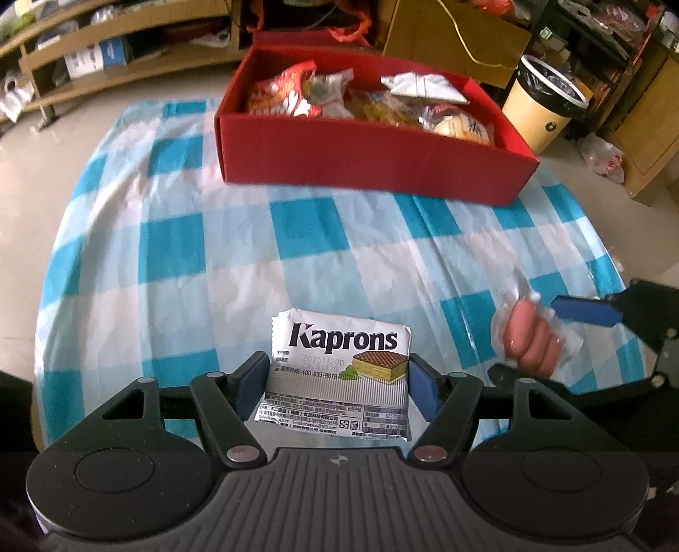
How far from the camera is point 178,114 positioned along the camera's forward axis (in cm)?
29.6

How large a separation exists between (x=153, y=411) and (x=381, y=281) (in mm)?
186

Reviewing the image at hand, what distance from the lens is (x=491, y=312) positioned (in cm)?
24.0

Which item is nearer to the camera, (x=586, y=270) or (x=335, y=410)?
(x=335, y=410)

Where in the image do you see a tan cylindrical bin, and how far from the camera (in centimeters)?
(543, 106), 66.9 centimeters

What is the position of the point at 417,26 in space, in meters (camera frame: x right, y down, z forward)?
(0.204, -0.682, 0.602)

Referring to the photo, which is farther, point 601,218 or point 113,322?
point 601,218

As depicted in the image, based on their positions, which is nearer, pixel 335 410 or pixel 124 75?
pixel 335 410

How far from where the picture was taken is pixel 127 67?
588mm

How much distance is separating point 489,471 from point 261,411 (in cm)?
10.4

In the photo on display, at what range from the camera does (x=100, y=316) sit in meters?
0.18

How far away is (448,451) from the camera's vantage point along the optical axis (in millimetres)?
60

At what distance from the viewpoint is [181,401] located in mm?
85

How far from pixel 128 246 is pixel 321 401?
19.4cm

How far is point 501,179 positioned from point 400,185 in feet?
0.33

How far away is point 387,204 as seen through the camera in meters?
0.27

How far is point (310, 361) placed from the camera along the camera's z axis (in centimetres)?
13.9

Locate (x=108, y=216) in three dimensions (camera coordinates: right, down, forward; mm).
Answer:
(-198, -61, 214)
